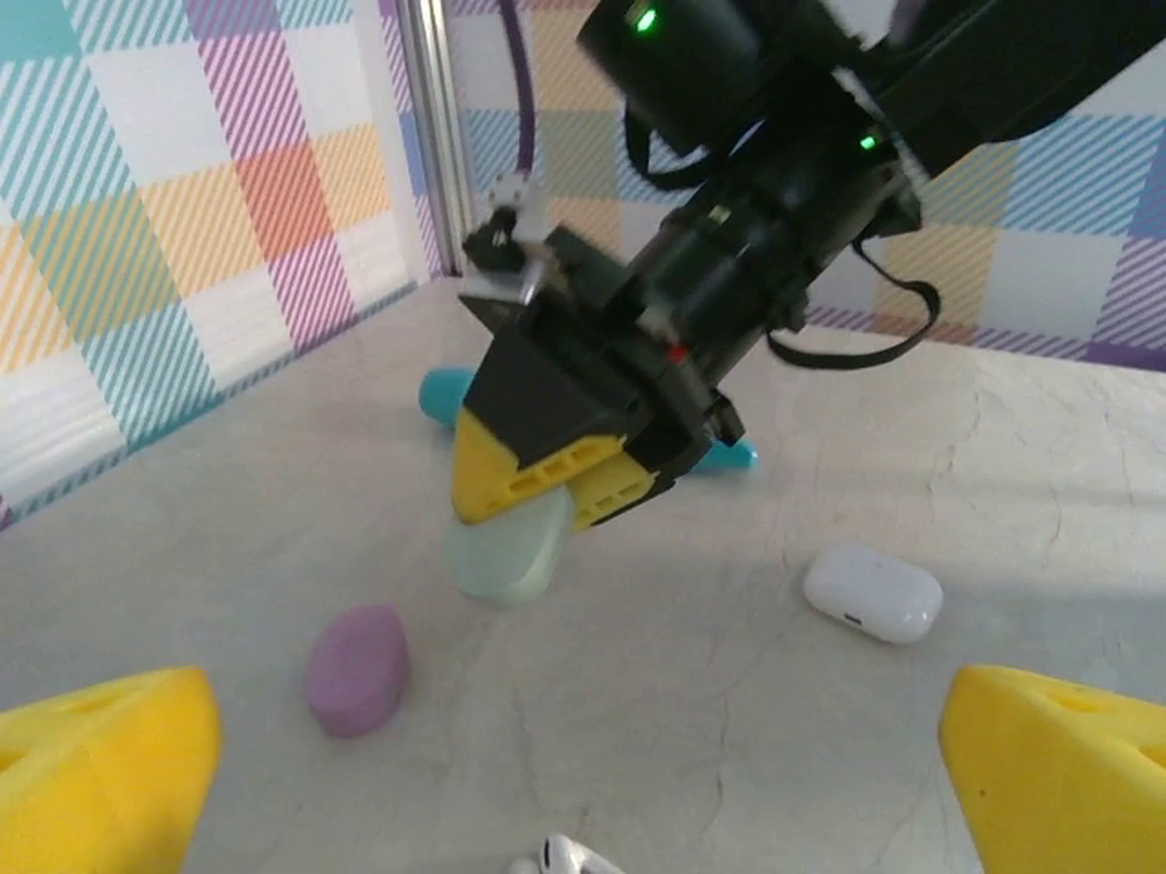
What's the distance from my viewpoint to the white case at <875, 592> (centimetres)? 33.6 centimetres
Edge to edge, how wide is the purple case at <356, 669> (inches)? 1.7 inches
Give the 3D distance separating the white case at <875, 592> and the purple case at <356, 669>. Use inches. 9.5 inches
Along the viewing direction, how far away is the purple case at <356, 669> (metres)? 0.314 metres
